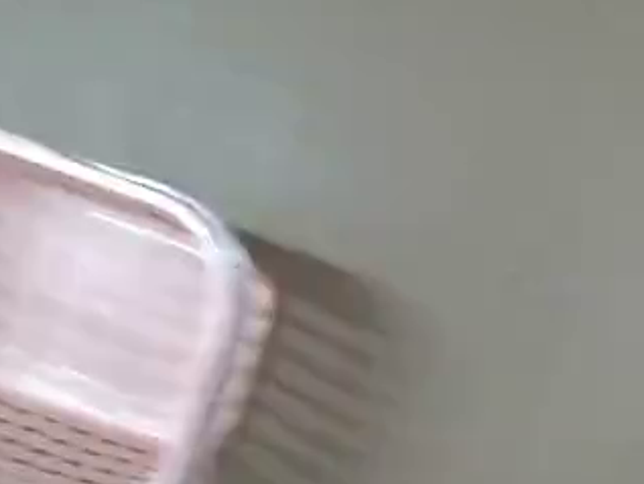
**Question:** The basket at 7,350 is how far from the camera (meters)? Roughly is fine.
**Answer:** 0.62 m

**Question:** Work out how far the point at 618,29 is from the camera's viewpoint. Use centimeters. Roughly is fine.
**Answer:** 55 cm

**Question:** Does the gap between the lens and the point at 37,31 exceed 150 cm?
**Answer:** no

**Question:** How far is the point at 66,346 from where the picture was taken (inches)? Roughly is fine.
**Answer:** 24 in

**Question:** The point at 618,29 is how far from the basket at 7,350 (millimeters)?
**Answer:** 502 mm

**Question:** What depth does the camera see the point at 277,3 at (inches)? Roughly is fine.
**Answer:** 24 in

